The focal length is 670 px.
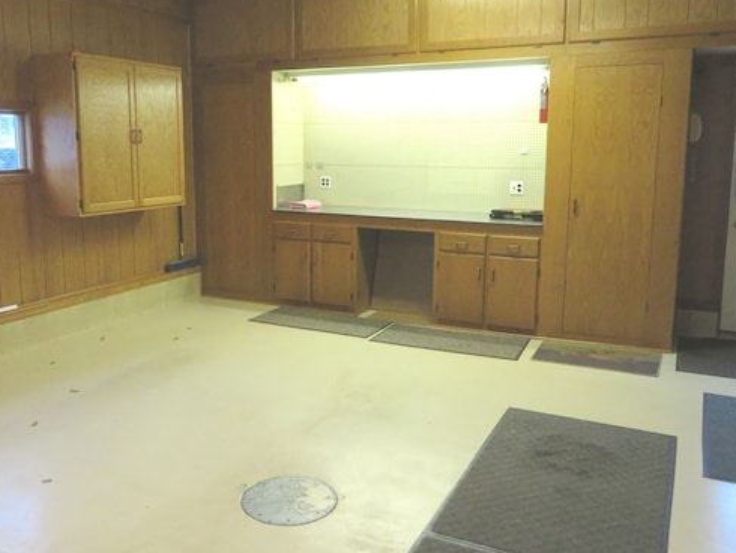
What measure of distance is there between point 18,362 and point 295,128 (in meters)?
3.11

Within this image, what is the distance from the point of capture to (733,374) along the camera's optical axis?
444 cm

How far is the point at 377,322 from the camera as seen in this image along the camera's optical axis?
220 inches

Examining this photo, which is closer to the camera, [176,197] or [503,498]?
[503,498]

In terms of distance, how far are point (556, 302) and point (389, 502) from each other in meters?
2.69

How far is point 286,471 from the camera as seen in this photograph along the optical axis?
3.07 m

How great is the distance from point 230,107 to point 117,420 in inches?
131

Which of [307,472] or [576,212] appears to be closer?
[307,472]

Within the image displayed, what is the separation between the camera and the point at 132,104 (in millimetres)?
5002

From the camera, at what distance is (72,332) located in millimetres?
5105

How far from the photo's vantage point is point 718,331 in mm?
5358

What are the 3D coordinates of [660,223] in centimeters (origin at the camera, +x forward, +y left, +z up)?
(474, -199, 37)

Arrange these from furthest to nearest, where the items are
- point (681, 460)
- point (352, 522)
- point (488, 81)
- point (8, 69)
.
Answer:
point (488, 81), point (8, 69), point (681, 460), point (352, 522)

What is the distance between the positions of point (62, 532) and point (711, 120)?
5028mm

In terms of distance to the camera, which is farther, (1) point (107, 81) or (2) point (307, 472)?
(1) point (107, 81)

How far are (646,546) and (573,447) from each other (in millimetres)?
812

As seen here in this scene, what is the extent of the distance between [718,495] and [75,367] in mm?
3685

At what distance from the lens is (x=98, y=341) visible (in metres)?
4.94

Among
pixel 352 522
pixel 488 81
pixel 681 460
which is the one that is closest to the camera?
pixel 352 522

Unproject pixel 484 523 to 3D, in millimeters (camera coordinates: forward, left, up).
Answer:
(2689, -446, -951)

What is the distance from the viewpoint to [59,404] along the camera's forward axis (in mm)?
3758

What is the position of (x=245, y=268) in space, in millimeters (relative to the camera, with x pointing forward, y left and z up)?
(6164, 1131, 78)

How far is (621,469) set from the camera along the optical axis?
3.16 m
